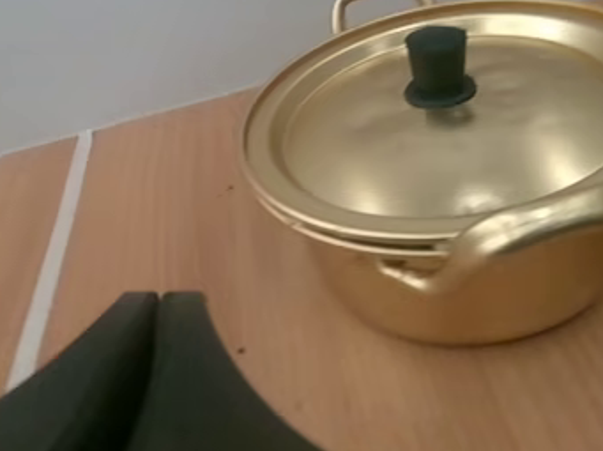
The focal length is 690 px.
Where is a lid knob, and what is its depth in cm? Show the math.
Location: (437, 66)
Edge pixels: (440, 27), (440, 107)
Size in the image = 107 - 27 = 80 px
Real size ≈ 3.0 cm
Distance = focal length × real size / size in the image = 690 × 3.0 / 80 = 25.9 cm
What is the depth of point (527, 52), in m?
0.290
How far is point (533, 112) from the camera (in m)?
0.250
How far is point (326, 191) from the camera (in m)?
0.248
